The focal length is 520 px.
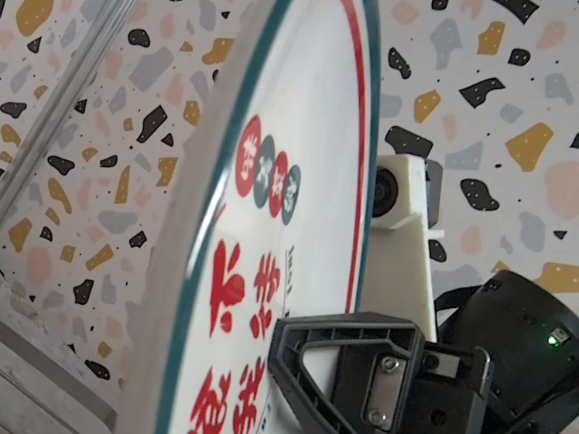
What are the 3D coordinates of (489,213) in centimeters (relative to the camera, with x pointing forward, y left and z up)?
(76.4, -23.0, -0.4)

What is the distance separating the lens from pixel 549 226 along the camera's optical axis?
75.6 centimetres

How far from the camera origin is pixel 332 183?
0.209m

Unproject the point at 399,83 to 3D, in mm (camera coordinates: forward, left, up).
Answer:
(799, -128, 160)

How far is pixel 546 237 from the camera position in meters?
0.753

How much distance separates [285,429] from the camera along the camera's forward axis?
21.2 cm

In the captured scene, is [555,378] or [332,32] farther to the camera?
[555,378]

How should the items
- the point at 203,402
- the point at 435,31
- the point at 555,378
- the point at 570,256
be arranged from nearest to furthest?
the point at 203,402 → the point at 555,378 → the point at 570,256 → the point at 435,31

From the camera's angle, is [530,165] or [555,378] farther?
[530,165]

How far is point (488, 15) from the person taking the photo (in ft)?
2.639

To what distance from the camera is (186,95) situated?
0.804m

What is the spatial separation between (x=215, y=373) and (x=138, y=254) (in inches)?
26.53

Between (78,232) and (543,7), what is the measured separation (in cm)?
66.8

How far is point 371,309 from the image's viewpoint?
0.272 meters

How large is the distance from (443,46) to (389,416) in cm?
65.2

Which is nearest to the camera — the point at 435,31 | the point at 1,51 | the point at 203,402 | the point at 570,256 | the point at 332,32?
the point at 203,402

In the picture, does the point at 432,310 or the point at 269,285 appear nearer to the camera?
the point at 269,285

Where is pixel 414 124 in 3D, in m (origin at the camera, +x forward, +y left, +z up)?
(0.789, -0.147, 0.106)

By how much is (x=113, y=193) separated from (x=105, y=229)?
55 millimetres

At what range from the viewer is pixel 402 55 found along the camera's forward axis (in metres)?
0.803

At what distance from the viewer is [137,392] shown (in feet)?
0.196

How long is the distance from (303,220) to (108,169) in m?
0.663
